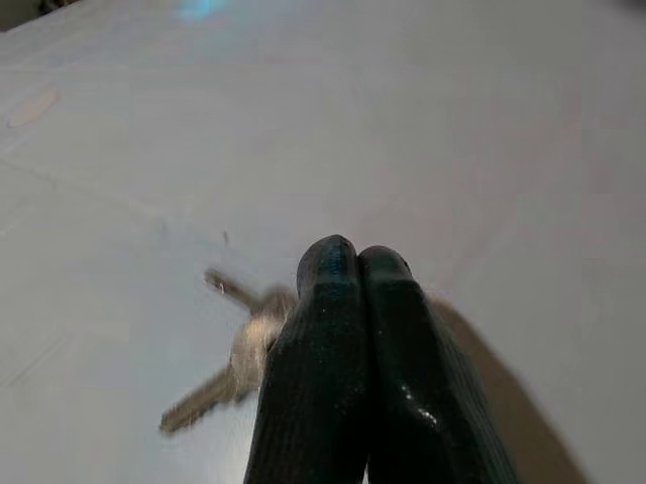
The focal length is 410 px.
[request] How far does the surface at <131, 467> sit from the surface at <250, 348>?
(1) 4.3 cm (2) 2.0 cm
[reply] 1
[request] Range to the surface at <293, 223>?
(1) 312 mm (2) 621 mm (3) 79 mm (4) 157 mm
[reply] 4
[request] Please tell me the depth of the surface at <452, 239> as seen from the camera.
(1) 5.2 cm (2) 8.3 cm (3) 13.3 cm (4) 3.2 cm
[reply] 3
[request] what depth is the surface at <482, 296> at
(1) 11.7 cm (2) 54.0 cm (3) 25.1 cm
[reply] 1
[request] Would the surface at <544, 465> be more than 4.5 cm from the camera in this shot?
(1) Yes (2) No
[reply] 1
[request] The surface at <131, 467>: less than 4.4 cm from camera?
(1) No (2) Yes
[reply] 1
